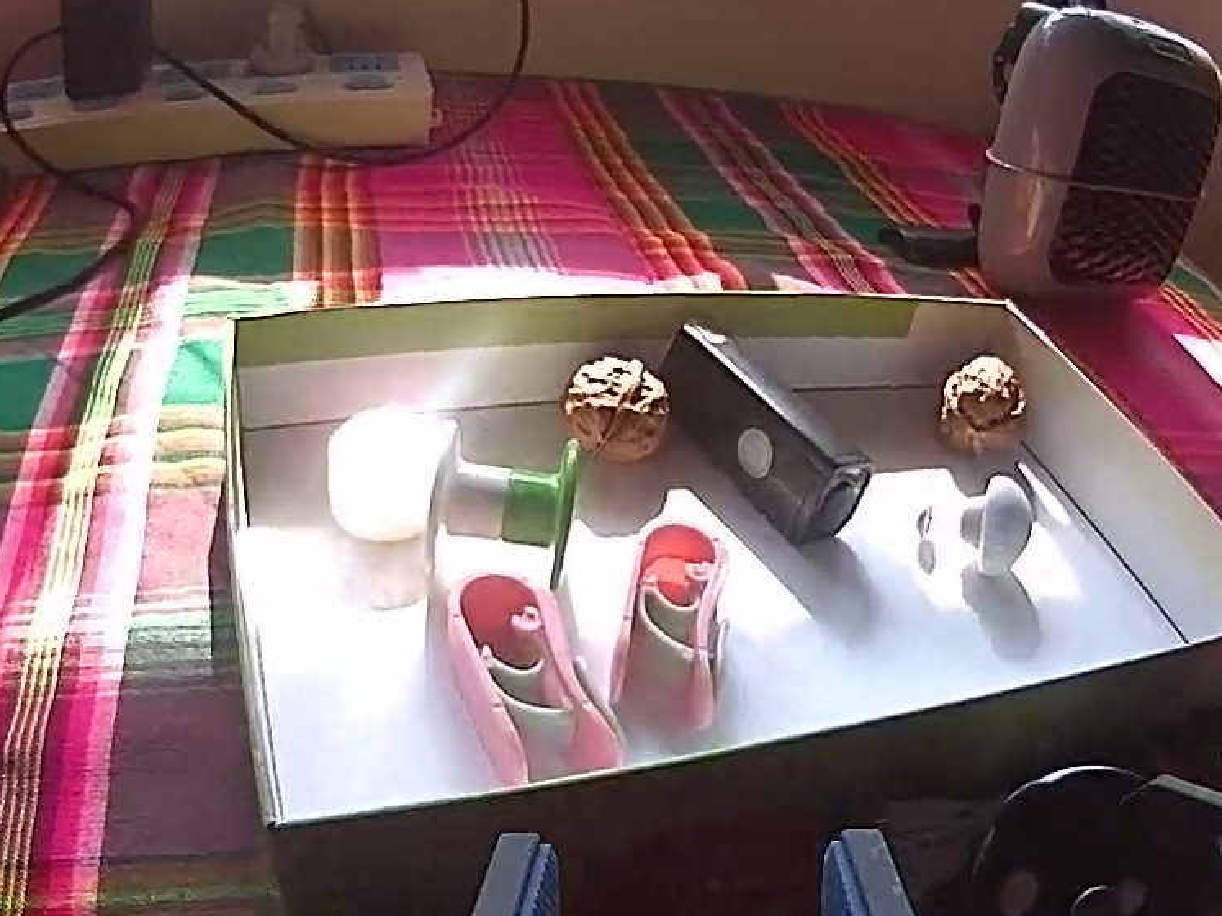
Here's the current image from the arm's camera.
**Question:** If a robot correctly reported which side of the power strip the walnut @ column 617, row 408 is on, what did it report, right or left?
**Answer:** right

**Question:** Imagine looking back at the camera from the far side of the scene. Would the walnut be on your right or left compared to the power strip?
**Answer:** left

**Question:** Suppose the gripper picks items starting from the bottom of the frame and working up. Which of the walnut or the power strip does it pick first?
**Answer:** the walnut

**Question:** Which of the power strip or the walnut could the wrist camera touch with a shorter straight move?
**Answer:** the walnut

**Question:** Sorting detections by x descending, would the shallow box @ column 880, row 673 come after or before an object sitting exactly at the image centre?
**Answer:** before

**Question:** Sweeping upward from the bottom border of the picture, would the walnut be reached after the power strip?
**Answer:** no

